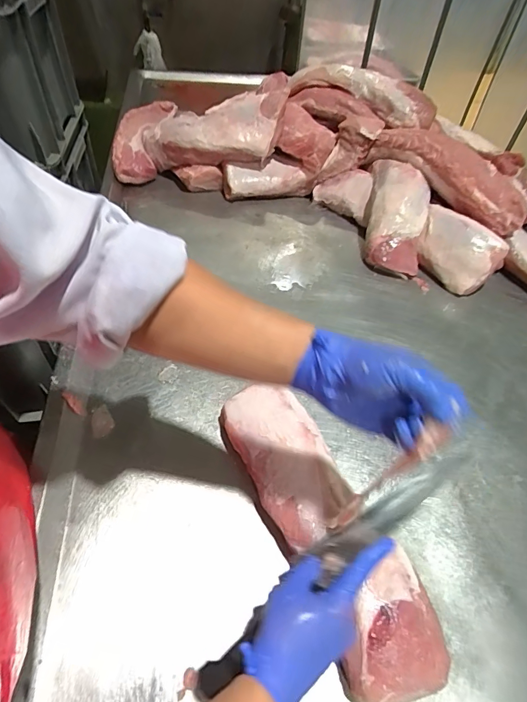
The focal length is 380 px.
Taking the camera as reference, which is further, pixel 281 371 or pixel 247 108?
pixel 247 108

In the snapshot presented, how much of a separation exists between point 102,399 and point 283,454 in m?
0.285

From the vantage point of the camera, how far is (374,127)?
1.006 meters

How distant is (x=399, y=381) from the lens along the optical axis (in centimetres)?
30.0

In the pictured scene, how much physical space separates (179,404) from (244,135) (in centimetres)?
68.8

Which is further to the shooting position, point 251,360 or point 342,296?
point 342,296

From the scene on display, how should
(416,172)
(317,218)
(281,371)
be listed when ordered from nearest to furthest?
1. (281,371)
2. (416,172)
3. (317,218)

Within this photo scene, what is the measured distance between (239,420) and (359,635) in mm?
269

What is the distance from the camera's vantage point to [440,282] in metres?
0.842

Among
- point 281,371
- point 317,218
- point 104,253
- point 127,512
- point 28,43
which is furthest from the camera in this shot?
point 317,218

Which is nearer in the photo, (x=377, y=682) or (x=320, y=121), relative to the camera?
(x=377, y=682)

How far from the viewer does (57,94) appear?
28.71 inches

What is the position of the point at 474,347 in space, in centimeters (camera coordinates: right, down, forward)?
(40.5, -0.6, 74.0)

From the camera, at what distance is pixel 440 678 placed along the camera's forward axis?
37.0 centimetres

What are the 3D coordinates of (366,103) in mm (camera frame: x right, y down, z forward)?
(272, -652, 1014)

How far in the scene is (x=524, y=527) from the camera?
518 millimetres

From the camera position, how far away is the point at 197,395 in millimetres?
609

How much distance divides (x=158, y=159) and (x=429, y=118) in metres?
0.714

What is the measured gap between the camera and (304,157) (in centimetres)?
96.6

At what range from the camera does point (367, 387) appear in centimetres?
31.2

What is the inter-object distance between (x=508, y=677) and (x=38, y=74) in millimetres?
1037

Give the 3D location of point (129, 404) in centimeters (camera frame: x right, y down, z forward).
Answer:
(-20.1, 8.0, 57.4)

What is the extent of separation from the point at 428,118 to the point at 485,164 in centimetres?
25.1
